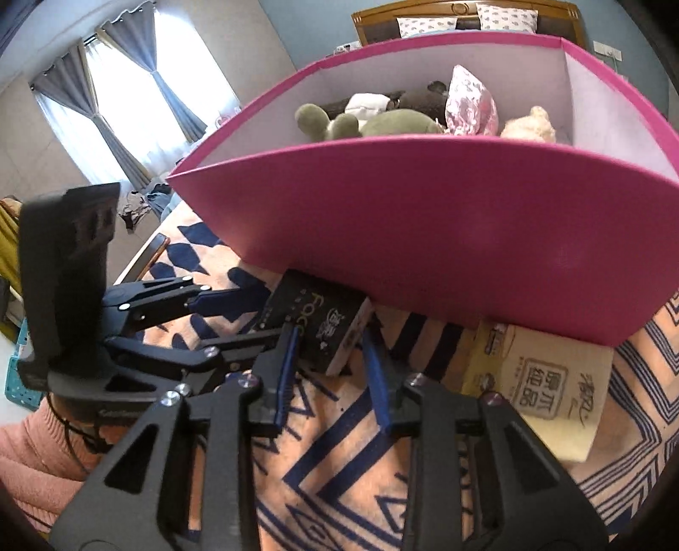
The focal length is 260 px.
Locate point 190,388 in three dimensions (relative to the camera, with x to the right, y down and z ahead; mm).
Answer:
(-57, 51, 89)

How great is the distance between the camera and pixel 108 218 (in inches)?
4.68

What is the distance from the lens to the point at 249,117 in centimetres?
21.1

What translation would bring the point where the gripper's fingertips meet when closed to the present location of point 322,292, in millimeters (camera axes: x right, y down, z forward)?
(-5, -22, 21)

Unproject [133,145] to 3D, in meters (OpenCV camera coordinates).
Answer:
(-1.708, -1.057, 1.629)

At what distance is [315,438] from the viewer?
11.8 centimetres

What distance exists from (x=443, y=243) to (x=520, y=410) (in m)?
0.073

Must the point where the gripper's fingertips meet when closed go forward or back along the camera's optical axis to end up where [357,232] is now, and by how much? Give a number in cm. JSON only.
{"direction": "back", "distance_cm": 3.2}

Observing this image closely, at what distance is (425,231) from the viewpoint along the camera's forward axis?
0.256ft

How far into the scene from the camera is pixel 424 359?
0.122 m

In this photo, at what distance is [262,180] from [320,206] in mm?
26

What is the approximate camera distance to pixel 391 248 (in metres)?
0.095

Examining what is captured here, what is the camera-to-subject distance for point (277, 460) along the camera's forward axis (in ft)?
0.379

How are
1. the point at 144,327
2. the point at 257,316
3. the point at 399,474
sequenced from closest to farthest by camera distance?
the point at 399,474, the point at 144,327, the point at 257,316

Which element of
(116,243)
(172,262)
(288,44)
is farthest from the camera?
(288,44)

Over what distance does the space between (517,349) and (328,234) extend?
0.095m

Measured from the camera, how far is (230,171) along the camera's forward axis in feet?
0.342

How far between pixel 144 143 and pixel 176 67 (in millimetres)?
769

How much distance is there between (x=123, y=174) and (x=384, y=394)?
2515mm

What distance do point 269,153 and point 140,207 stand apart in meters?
2.167

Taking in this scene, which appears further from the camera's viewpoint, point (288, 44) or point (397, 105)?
point (288, 44)

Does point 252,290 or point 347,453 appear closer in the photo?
point 347,453

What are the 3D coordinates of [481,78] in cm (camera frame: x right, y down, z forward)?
(15.0, -18.4, 17.3)

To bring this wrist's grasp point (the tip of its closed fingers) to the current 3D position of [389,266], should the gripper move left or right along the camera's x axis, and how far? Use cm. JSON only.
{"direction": "right", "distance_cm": 2.4}

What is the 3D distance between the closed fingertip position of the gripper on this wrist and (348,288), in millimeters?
31

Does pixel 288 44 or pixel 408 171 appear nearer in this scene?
pixel 408 171

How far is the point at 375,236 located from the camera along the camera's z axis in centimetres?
9.4
